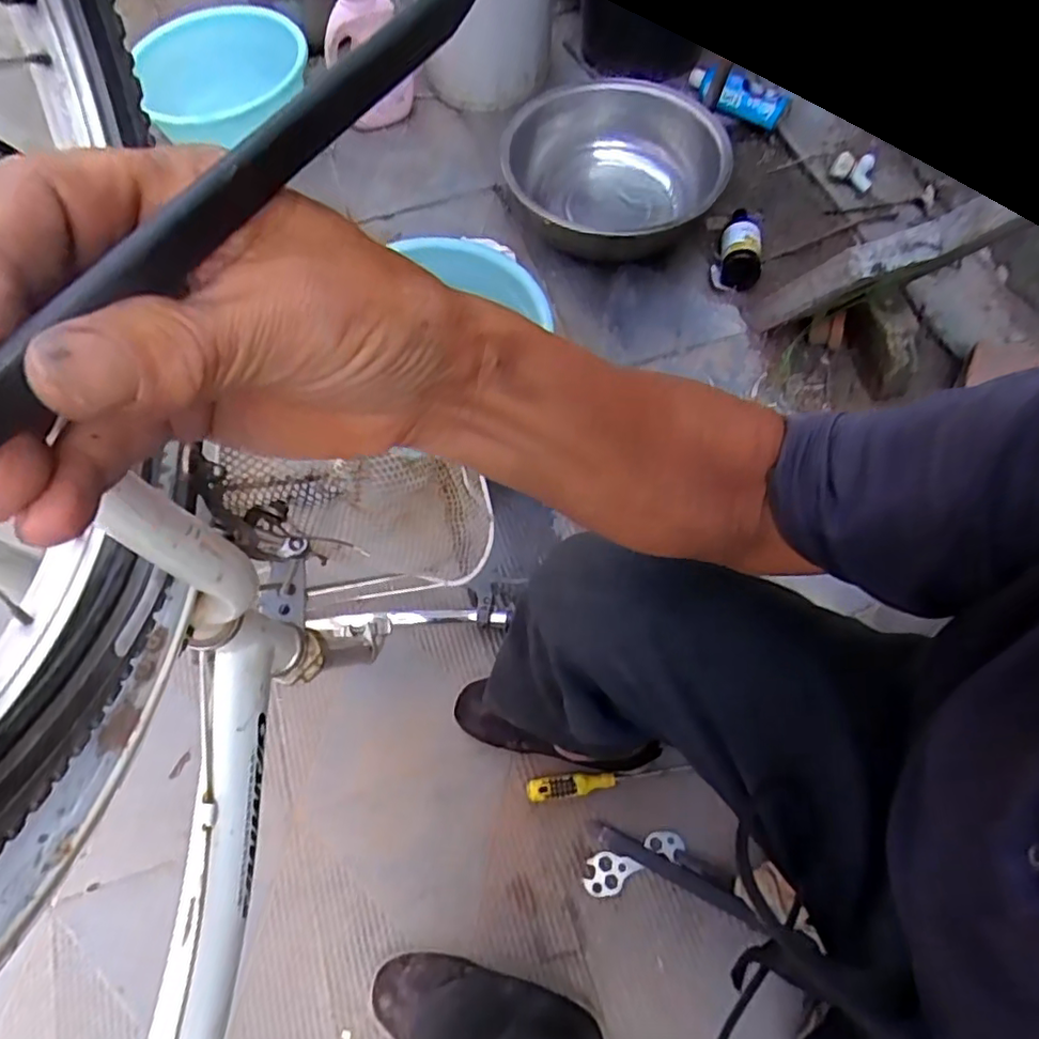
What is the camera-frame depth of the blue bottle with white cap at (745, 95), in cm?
114.6
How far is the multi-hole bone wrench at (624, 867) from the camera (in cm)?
78.4
